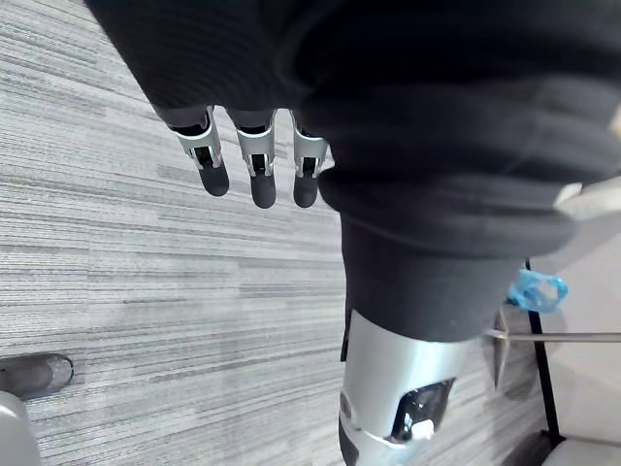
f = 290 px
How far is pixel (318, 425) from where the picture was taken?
About 736 millimetres.
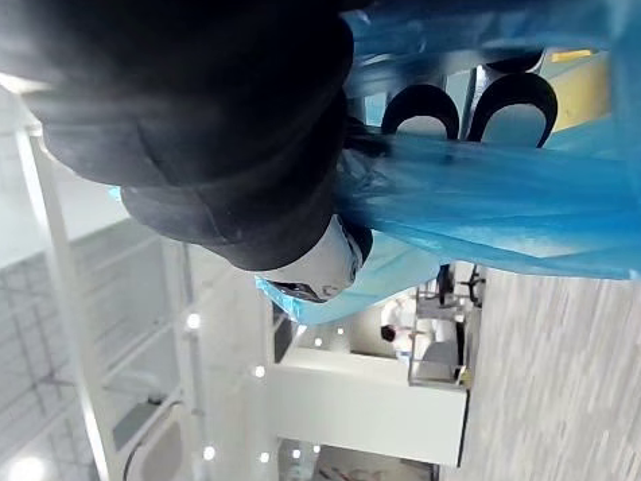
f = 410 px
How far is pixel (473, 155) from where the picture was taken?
About 95 millimetres.
